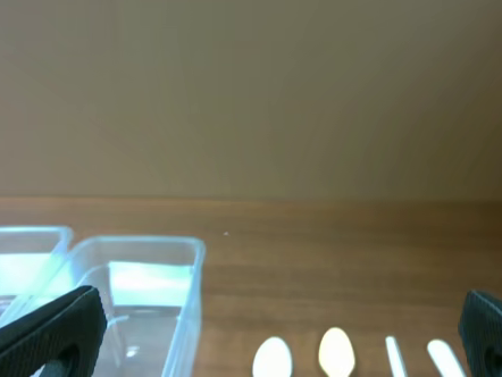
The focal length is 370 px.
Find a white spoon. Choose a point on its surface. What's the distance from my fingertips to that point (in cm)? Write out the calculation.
Where the fingertips would meet: pixel (280, 306), depth ≈ 9.5 cm
White spoon: pixel (274, 358), depth ≈ 36.2 cm
Ahead = object depth - fingertip depth = 36.2 - 9.5 = 26.7 cm
Right of the fingertips ≈ -0.7 cm
Down from the fingertips ≈ 15.0 cm
Distance = sqrt(ahead^2 + right^2 + down^2) = sqrt(26.7^2 + (-0.7)^2 + 15.0^2) = 30.6 cm
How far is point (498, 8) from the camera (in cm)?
50.8
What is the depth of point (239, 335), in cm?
38.7
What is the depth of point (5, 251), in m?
0.391
